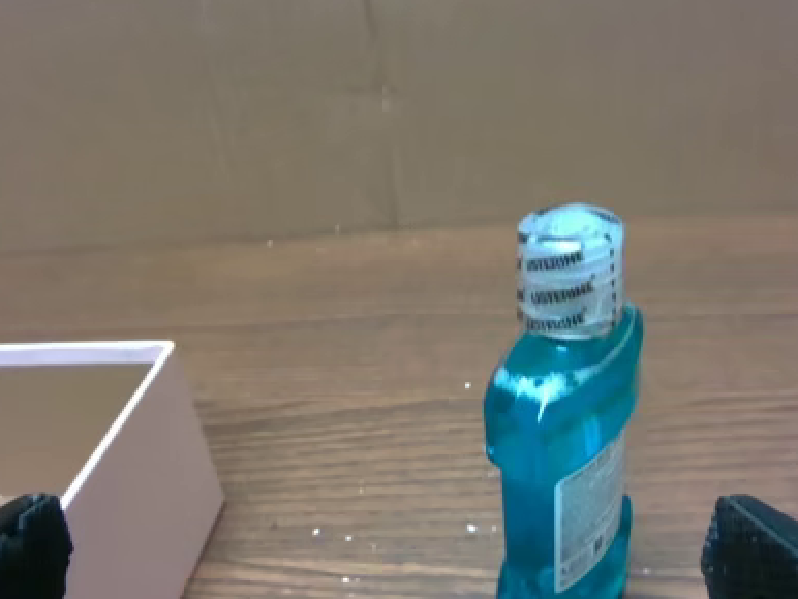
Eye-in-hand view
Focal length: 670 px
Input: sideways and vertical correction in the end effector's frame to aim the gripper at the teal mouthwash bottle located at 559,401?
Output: 0.054m to the right and 0.044m down
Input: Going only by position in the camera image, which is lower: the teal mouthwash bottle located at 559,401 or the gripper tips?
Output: The gripper tips
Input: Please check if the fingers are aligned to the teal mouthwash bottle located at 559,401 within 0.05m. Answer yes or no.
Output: No
